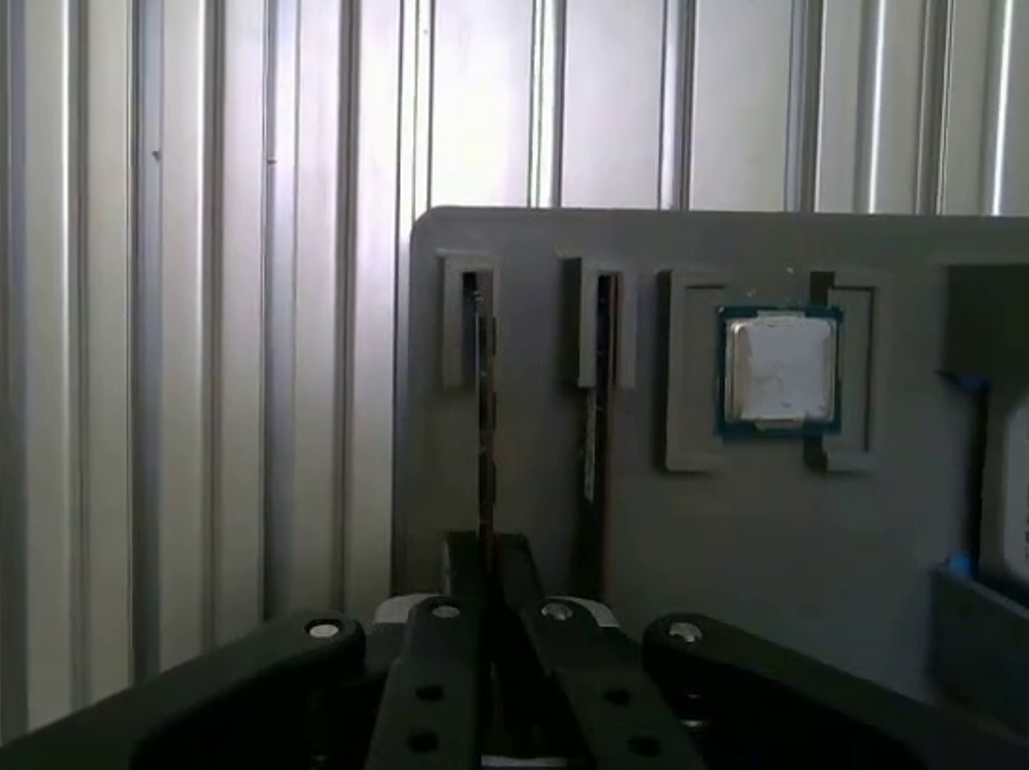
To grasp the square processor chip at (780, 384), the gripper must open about 3.4 centimetres.
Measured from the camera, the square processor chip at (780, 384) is 20.7 centimetres away.
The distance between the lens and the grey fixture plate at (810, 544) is 22.1 centimetres.
